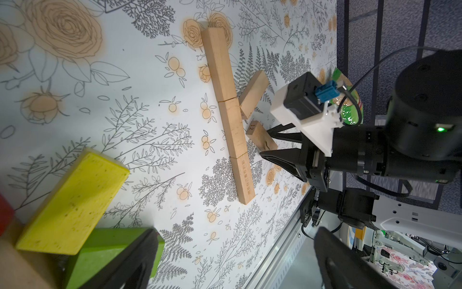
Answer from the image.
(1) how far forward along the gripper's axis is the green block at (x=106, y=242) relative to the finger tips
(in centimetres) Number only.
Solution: 1.6
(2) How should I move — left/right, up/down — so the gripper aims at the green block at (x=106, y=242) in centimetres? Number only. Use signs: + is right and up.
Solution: [-9.6, -3.0]
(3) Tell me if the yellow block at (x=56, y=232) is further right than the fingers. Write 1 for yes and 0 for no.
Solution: 0
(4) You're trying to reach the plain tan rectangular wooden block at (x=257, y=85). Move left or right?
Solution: right
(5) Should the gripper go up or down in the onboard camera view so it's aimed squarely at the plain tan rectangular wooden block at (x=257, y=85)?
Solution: up
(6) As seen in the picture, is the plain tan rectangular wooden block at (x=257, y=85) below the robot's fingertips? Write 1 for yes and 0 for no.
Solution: 0
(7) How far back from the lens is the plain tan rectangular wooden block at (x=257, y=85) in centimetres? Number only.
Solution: 24.3
